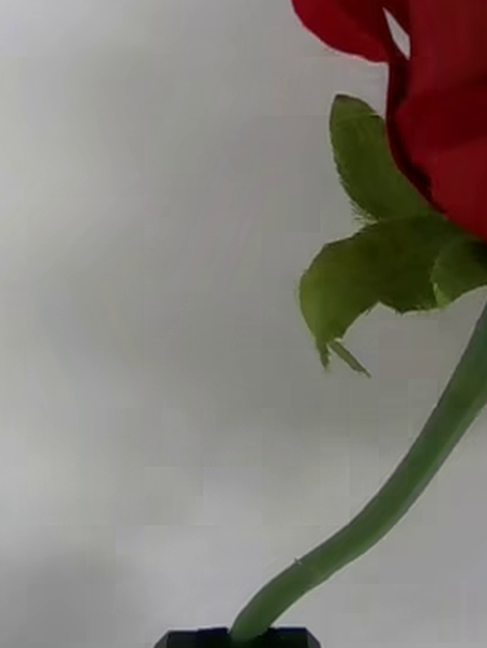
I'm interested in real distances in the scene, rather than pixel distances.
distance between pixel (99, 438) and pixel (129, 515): 0.6 inches
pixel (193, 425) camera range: 5.2 inches
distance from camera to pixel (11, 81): 5.1 inches
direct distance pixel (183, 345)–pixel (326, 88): 2.1 inches
